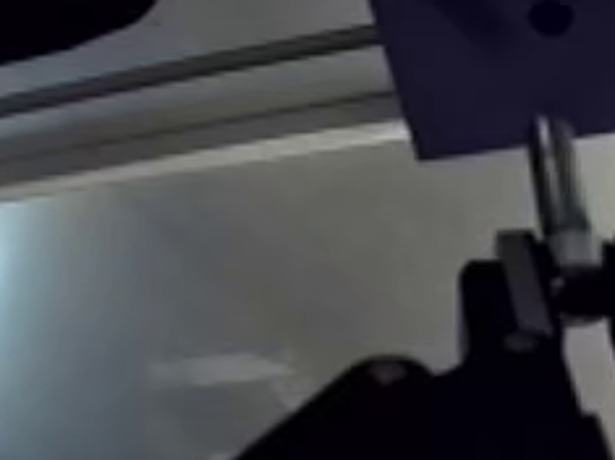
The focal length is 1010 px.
the bolt at pixel (558,181) / point (341,296) distance	209 millimetres
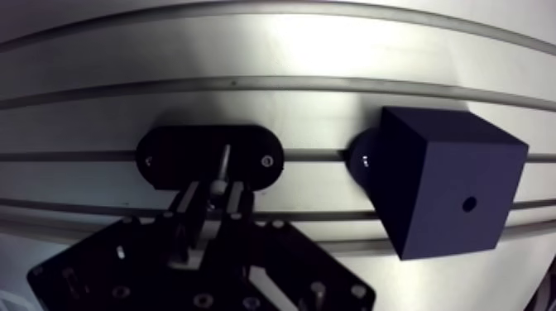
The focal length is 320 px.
point (223,107) / the dark blue block at pixel (451,182) distance	147 millimetres
